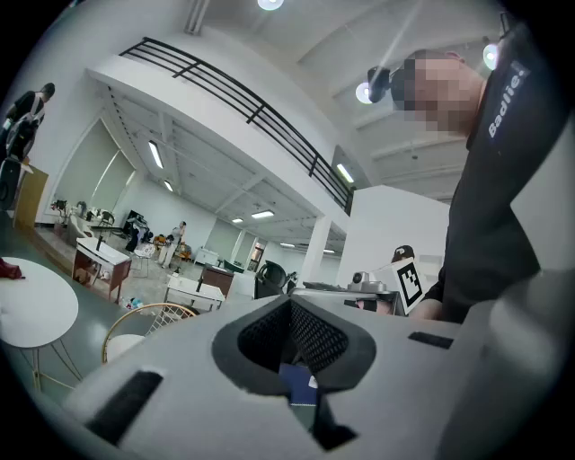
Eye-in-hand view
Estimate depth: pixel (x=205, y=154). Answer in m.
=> 2.350 metres
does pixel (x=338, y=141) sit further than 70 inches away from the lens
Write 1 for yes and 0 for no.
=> 1
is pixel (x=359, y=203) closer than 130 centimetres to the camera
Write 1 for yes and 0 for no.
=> 0
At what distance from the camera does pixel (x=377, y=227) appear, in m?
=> 2.704 metres
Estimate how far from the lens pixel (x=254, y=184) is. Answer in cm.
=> 278.8 centimetres
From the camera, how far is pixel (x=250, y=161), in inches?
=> 72.0 inches
